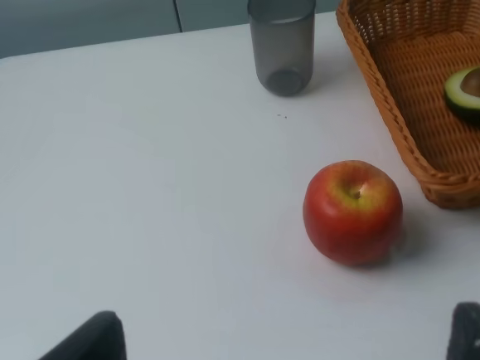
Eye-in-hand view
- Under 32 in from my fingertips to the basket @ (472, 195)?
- yes
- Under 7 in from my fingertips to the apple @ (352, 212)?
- no
